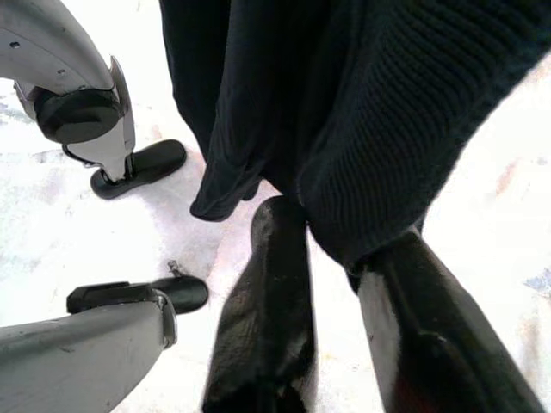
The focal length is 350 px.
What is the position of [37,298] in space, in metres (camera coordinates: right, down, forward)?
(-0.477, 0.194, 0.684)

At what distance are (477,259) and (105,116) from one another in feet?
2.43

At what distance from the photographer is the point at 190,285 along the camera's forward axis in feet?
2.13

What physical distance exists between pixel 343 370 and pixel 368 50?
691mm

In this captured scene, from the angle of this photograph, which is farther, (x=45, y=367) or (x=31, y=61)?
(x=31, y=61)

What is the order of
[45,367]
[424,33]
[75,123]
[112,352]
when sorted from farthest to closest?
[75,123]
[112,352]
[45,367]
[424,33]

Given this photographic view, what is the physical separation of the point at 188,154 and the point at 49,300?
15.95 inches

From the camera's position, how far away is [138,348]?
0.30 m

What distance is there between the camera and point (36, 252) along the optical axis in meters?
0.70

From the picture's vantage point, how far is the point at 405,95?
0.06 meters

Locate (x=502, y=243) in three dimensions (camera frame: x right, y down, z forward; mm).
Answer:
(489, 88, 736)

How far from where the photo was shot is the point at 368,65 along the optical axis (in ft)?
0.21

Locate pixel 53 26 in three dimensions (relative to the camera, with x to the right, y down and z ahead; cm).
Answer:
(-16.3, -12.9, 25.1)

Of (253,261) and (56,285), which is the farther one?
(56,285)

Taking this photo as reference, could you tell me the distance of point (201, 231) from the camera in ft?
2.36

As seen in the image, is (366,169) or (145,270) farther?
(145,270)

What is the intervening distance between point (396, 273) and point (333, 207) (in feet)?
0.06

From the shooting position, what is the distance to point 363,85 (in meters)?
0.07

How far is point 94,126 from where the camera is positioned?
368 millimetres

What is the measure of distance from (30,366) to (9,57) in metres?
0.21

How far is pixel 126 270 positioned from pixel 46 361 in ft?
1.75

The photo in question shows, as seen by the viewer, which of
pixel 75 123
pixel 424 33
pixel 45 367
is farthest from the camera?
pixel 75 123

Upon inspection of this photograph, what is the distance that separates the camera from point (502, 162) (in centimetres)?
76.6
